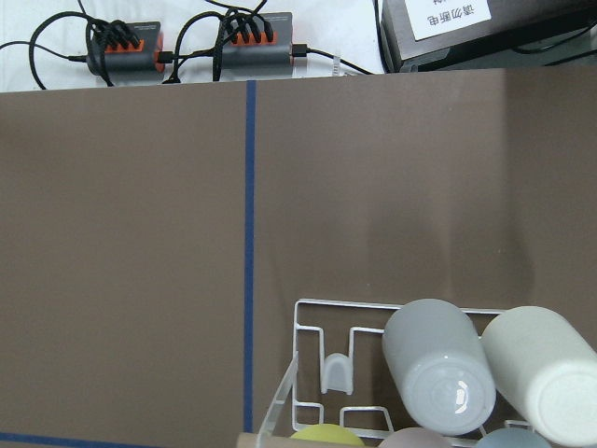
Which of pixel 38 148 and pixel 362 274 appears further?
pixel 38 148

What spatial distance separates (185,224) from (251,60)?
8.64 inches

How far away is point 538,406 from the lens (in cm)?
26.3

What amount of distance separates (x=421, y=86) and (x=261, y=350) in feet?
1.030

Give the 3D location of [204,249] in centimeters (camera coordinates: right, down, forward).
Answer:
(-10.2, 2.9, 46.2)

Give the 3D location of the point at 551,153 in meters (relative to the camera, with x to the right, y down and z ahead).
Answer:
(0.240, -0.066, 0.409)

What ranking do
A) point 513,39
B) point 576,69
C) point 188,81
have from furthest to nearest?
point 188,81, point 513,39, point 576,69

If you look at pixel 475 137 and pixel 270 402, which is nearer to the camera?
pixel 475 137

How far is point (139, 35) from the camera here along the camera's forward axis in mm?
552

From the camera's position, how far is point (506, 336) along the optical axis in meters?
0.314

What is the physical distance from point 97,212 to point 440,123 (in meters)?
0.378

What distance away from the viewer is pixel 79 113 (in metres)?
0.482

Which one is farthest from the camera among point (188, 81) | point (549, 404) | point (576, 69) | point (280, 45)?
point (188, 81)

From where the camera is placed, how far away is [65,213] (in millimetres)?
486

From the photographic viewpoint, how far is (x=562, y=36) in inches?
18.86

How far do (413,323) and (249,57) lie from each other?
37.4 centimetres

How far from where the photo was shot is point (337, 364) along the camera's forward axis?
28.1 centimetres

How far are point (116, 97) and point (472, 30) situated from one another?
38.9cm

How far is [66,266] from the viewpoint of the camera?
0.486 m

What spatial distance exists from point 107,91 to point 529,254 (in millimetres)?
471

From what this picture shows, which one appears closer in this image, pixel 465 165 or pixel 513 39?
pixel 465 165

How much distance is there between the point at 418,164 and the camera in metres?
0.428

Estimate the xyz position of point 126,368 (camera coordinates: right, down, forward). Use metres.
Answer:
(-0.191, 0.161, 0.476)
